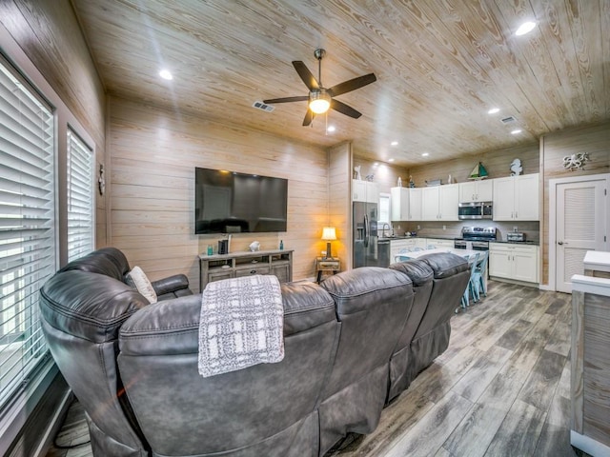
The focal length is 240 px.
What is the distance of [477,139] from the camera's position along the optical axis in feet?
15.9

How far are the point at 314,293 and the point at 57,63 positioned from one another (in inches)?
84.4

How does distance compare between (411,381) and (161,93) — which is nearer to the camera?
(411,381)

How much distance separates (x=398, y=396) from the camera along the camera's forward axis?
1.79m

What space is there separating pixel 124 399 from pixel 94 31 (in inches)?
114

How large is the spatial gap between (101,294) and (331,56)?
270 cm

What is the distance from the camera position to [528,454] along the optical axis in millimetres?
1351

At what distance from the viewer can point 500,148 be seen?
5.43 meters

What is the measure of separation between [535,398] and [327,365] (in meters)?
1.82

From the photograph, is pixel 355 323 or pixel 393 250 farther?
pixel 393 250

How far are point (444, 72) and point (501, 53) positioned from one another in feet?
1.63

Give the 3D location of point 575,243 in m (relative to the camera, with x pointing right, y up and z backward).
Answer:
(4.66, -0.25, -4.20)

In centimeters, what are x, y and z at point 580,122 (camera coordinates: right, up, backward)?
(454, 175, -401)

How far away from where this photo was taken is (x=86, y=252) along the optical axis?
89.1 inches

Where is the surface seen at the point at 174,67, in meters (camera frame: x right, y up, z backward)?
(-1.40, 1.74, -2.62)

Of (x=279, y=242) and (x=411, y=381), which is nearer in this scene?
(x=411, y=381)

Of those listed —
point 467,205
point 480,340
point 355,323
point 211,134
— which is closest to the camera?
point 355,323

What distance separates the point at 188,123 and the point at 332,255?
349 cm

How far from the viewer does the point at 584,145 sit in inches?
163

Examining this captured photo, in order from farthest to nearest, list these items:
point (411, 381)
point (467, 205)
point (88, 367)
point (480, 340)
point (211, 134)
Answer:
point (467, 205) → point (211, 134) → point (480, 340) → point (411, 381) → point (88, 367)

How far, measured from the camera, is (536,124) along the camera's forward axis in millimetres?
4082

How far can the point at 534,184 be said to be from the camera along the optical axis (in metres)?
4.73

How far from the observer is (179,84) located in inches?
116
